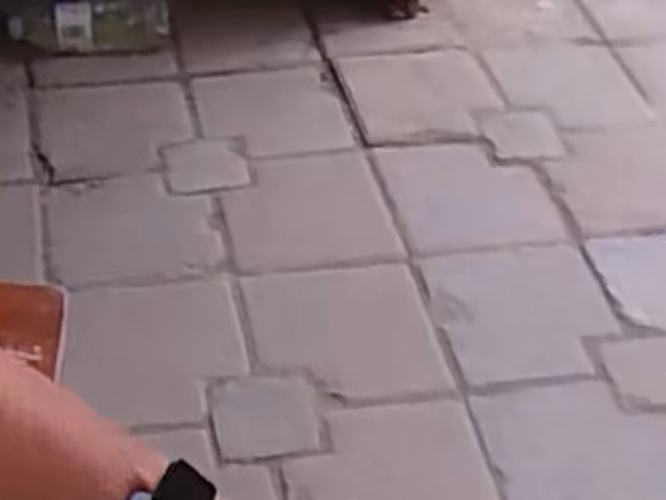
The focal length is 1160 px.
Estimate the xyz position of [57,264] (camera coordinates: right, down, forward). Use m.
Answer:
(-0.314, 0.016, 1.308)

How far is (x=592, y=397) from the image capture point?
47.04 inches

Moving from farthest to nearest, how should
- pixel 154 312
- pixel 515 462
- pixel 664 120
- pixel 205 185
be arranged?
pixel 664 120 → pixel 205 185 → pixel 154 312 → pixel 515 462

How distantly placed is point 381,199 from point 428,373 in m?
0.29

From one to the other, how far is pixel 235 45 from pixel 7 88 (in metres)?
0.33

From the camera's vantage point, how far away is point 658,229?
1377 mm

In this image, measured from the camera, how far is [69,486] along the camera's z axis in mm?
387

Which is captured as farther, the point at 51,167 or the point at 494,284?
the point at 51,167

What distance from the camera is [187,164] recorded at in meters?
1.45

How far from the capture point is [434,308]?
49.59 inches

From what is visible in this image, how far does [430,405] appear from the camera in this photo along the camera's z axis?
45.87 inches

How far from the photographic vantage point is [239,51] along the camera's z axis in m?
1.65

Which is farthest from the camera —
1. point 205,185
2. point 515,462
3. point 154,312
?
point 205,185

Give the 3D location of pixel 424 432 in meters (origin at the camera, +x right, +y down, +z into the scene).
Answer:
(0.090, 0.179, 1.143)

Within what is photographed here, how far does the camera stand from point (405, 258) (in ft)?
4.32

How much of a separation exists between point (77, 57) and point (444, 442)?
79.6 cm

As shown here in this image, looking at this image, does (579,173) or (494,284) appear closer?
(494,284)

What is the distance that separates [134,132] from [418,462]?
2.084 feet

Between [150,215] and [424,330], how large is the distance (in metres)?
0.37

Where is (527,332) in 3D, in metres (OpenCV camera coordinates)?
(0.207, 0.089, 1.247)

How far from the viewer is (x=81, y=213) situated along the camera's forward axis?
4.532 ft

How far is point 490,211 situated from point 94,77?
1.917ft

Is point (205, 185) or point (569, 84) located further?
point (569, 84)
